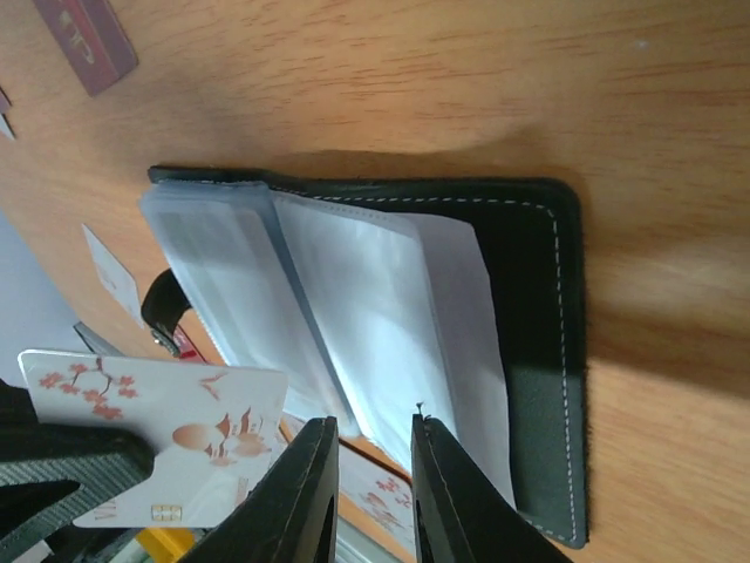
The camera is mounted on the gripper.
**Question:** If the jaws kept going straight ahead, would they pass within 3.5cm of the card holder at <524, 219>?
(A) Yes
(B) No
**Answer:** B

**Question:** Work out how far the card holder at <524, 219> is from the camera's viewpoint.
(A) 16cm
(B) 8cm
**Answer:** B

